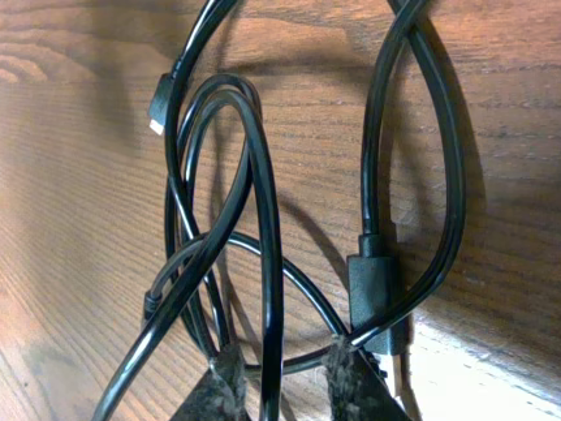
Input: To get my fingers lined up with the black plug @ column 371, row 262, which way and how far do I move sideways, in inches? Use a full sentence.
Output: The left-right offset of the black plug @ column 371, row 262 with respect to the end effector is 1.0 inches right.
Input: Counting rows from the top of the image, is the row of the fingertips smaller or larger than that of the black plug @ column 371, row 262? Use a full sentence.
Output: The row number is larger for the fingertips.
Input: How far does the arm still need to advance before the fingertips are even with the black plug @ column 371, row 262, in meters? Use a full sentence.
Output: The approach depth from the fingertips to the black plug @ column 371, row 262 is about 0.028 meters.
